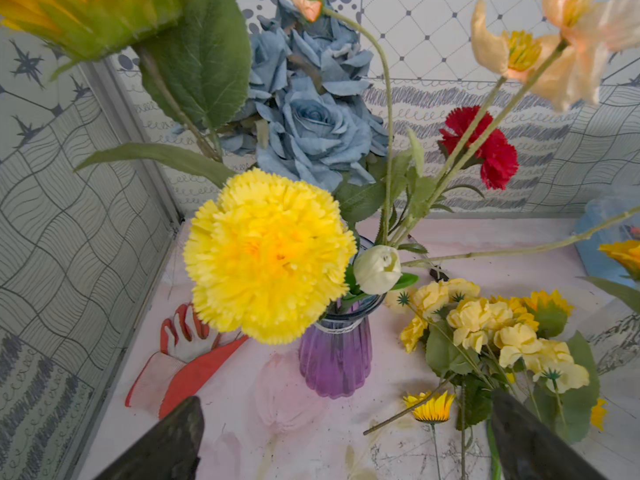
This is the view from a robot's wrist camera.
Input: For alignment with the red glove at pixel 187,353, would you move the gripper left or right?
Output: Confirmed: left.
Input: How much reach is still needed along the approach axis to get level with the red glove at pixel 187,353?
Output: Still 26 centimeters.
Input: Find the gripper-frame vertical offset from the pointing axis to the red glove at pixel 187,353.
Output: You'd move 24 centimeters down.
